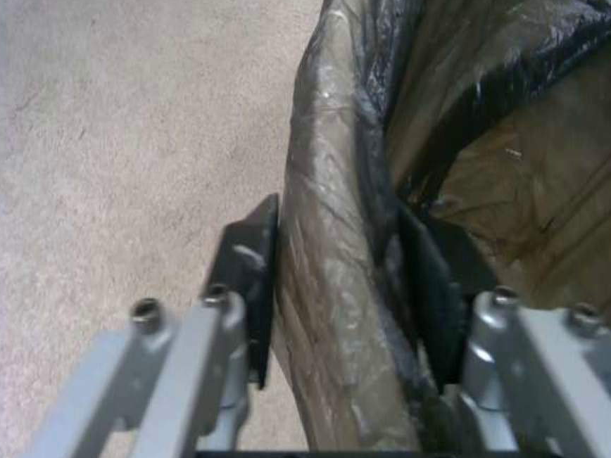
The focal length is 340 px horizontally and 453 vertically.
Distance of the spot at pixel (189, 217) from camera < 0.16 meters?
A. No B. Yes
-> A
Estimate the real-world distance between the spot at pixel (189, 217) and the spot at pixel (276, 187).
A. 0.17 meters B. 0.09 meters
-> B
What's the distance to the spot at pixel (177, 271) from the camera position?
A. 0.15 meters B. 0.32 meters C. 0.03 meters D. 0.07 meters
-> B
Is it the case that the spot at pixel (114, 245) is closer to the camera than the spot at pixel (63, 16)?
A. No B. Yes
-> B
